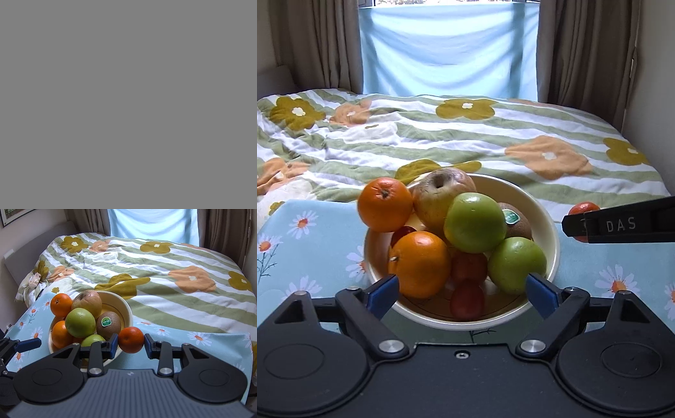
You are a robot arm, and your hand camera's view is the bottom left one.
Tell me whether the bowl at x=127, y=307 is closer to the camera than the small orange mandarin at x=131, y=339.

no

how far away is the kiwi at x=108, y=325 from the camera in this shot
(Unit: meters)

About 0.220 meters from the camera.

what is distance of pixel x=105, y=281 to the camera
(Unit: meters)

That's 0.714 meters.

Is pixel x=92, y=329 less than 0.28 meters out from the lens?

yes

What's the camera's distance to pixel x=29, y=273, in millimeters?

Looks like 920 millimeters.

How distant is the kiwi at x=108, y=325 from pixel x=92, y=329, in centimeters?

About 3.2 centimeters.

